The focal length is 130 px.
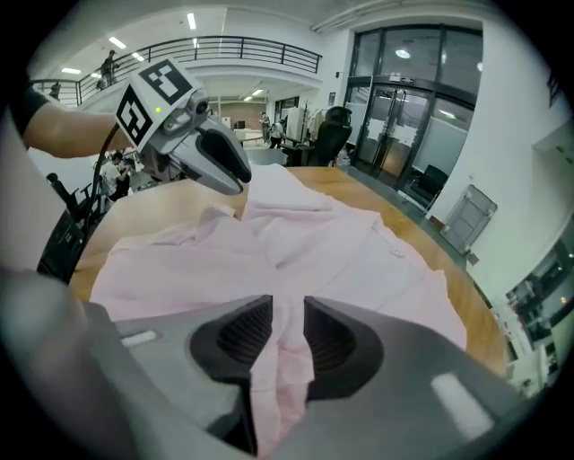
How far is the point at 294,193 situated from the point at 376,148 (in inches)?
161.14

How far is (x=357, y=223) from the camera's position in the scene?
29.0cm

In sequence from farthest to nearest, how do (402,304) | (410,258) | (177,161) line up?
1. (410,258)
2. (402,304)
3. (177,161)

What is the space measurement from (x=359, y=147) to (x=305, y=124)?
208.1 centimetres

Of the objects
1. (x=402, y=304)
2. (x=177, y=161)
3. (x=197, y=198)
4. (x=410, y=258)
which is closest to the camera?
(x=177, y=161)

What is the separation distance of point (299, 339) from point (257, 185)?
37.7cm

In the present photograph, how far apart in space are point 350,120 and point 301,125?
4076 millimetres

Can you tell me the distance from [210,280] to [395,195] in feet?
12.29

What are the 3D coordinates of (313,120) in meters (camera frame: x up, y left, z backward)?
(3.656, -0.856, -3.768)

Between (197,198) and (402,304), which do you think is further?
(197,198)

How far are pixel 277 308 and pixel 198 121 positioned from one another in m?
0.26

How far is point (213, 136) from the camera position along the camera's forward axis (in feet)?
0.50

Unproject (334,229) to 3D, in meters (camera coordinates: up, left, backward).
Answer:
(0.001, -0.095, -0.269)

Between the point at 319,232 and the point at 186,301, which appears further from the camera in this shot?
the point at 319,232

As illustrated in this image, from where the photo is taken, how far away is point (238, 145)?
17.4cm

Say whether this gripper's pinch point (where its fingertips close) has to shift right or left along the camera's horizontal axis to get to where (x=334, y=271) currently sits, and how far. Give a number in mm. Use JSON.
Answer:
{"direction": "right", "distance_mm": 79}

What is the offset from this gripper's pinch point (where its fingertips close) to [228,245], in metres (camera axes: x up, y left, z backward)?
(0.029, 0.083, -0.087)

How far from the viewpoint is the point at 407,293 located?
0.17 meters

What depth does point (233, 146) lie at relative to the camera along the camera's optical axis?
16.8 centimetres

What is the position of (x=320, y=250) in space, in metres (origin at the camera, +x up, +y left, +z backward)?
(-0.035, -0.056, -0.226)

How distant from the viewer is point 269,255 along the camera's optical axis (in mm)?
195

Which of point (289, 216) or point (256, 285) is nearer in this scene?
point (256, 285)

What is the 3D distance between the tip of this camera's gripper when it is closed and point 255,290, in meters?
0.07

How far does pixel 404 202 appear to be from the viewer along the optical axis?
2.45 m

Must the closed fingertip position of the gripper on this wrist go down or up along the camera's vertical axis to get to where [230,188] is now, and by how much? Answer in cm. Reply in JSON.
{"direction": "up", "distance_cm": 10.9}

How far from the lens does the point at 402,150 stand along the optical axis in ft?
7.75

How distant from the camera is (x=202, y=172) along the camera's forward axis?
141mm
